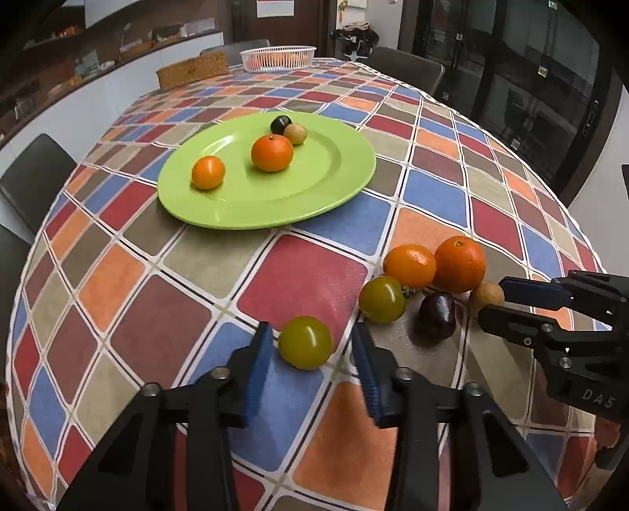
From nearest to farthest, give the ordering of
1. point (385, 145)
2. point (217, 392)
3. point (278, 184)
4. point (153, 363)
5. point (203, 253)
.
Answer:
point (217, 392), point (153, 363), point (203, 253), point (278, 184), point (385, 145)

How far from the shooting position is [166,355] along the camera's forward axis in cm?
12.5

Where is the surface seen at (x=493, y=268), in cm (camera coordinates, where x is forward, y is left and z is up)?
(16.6, -15.6, -0.1)

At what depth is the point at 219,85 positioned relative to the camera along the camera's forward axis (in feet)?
1.602

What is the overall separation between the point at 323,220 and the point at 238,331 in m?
0.104

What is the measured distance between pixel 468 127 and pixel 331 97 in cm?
29.6

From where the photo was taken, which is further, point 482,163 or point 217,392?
point 482,163

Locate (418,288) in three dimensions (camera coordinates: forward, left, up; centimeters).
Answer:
(13.9, -6.6, -1.3)

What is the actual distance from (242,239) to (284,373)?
10.2cm

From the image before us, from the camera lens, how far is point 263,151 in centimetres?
19.5

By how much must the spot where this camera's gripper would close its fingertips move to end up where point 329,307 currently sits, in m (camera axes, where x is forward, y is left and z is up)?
(0.016, -0.011, 0.010)

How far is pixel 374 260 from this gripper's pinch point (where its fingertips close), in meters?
0.069

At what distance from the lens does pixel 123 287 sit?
0.149 m

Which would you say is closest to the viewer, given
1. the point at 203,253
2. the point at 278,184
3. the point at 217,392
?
the point at 217,392

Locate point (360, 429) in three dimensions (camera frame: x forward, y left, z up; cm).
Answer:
(10.6, -2.6, -8.6)

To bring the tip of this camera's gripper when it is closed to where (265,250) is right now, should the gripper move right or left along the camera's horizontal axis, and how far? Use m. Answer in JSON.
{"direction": "left", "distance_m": 0.033}

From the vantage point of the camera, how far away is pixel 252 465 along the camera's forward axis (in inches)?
3.66

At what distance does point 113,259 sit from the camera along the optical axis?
165mm

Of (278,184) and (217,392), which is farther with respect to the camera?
(278,184)

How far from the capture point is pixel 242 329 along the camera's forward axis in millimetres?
137

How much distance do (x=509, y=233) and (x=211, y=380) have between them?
28.2 cm

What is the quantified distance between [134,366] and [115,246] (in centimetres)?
12.3

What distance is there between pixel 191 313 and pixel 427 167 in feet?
0.920

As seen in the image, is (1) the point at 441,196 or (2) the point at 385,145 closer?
(1) the point at 441,196

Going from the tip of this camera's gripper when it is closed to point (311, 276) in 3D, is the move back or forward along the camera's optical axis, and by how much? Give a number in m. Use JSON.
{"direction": "forward", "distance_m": 0.029}

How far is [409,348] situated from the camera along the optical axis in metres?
0.132

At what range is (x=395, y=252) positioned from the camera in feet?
0.466
